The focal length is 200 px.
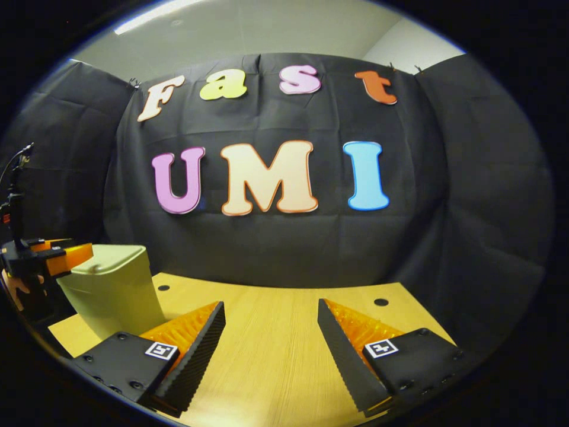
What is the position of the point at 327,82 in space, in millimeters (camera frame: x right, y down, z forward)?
(216, -701, 671)

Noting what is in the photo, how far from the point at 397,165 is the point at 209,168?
0.750 metres

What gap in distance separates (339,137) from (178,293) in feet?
2.971

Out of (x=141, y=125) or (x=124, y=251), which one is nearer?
(x=124, y=251)

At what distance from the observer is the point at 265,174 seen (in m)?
0.673

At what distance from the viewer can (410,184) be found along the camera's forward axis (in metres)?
0.633

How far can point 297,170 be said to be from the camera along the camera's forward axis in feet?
2.187

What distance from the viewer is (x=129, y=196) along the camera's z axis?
69.5 centimetres

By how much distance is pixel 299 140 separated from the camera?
2.195 ft

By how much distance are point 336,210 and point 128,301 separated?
26.61 inches

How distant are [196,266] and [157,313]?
1.294ft

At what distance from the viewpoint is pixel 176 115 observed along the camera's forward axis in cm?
67.8

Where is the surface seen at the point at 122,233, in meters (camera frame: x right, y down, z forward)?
(-0.830, 0.114, 0.702)

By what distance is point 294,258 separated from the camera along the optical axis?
0.679 m

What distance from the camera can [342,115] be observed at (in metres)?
0.662

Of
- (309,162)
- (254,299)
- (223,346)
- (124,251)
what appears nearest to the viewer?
(124,251)

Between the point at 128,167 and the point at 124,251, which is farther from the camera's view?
the point at 128,167

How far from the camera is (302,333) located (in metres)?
0.404

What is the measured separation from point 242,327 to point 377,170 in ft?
2.460

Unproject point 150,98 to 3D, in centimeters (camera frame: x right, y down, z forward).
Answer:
(-76.3, -77.8, 68.2)

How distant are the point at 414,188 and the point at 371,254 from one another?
0.354m

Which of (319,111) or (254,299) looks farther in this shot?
(319,111)

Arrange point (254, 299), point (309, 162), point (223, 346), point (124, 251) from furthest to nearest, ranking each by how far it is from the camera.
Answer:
point (309, 162) > point (254, 299) > point (223, 346) > point (124, 251)
